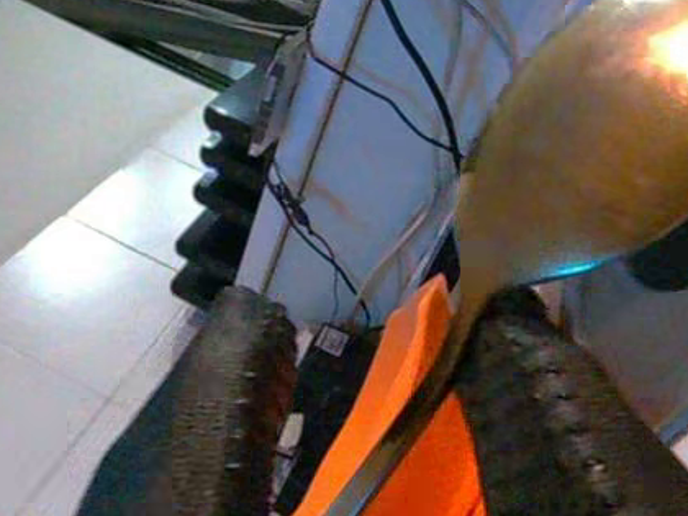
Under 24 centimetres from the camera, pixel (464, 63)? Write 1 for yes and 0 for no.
0
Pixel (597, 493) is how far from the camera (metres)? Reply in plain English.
The camera sees pixel (597, 493) at a depth of 0.063 metres.
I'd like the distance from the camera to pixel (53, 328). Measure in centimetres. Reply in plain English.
Pixel (53, 328) lies at roughly 94.0 centimetres from the camera.
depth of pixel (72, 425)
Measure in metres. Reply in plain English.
Looking through the camera, pixel (72, 425) is about 0.860 metres away.
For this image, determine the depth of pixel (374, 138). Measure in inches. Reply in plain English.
From the lens, pixel (374, 138) is about 25.6 inches away.
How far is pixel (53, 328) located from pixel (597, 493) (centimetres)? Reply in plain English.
The distance from pixel (53, 328) to pixel (597, 493) is 98.5 centimetres.
